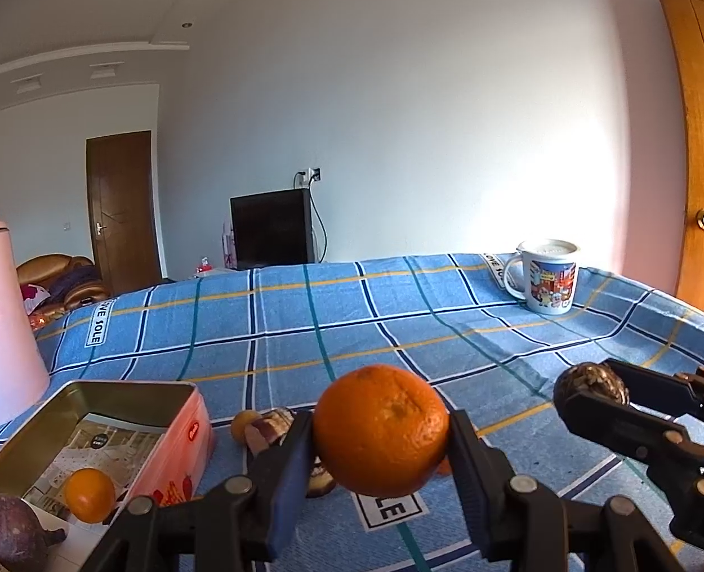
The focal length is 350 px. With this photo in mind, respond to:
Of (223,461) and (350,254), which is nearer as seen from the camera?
(223,461)

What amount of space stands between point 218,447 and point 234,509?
7.17 inches

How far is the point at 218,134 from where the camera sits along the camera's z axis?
247.8 centimetres

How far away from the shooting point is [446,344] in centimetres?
36.0

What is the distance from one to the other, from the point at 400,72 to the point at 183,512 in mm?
1629

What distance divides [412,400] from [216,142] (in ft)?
9.65

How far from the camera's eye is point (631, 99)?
0.73m

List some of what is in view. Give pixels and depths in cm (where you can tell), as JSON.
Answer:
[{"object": "checked cloth", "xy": [335, 307], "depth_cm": 44.6}, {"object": "open tin", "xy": [177, 397]}, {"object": "purplish fruit", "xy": [14, 535]}, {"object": "large orange", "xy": [381, 431], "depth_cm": 9.1}]

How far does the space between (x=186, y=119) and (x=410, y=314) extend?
3454mm

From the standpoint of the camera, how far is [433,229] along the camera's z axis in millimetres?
1403

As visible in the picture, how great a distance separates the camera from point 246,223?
6.707 feet

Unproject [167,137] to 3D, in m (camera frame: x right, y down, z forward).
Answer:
(-2.144, -1.782, 3.325)

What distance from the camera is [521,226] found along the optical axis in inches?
45.17

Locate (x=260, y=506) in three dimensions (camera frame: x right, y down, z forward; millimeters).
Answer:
(-22, 50, 66)

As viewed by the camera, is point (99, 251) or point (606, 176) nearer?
point (606, 176)

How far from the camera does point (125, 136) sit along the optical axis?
3.32 meters

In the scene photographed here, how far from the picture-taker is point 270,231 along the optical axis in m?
1.89

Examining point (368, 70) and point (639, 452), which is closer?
point (639, 452)
